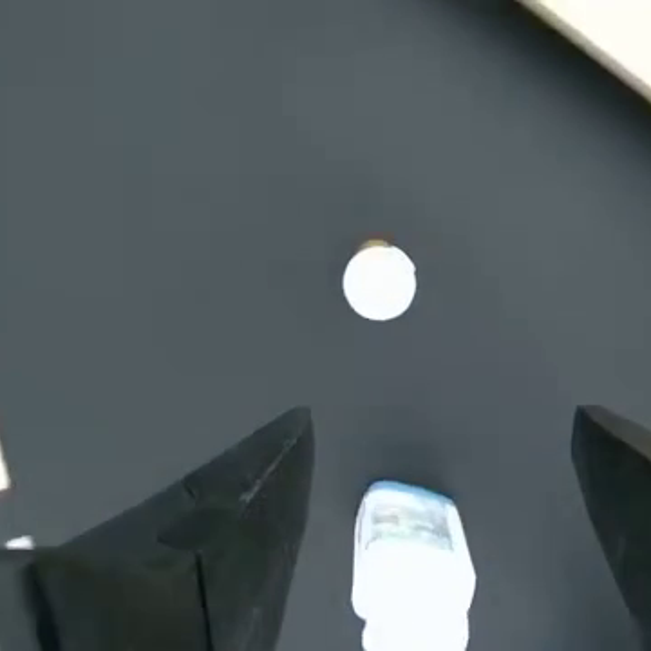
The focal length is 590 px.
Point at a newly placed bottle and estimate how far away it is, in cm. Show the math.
Pixel: (413, 579)
Edge pixels: (355, 566), (471, 566)
Span in pixels = 471 - 355 = 116 px
Real span ≈ 5.0 cm
Depth = focal length * real span / span in pixels = 590 * 5.0 / 116 = 25.4 cm
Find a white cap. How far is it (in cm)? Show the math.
Pixel: (380, 268)
Edge pixels: (354, 256), (406, 309)
Span in pixels = sqrt((406 - 354)^2 + (309 - 256)^2) = 74 px
Real span ≈ 2.8 cm
Depth = focal length * real span / span in pixels = 590 * 2.8 / 74 = 22.3 cm
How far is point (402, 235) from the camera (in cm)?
27.8
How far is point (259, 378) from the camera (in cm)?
29.4
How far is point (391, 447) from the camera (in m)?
0.304
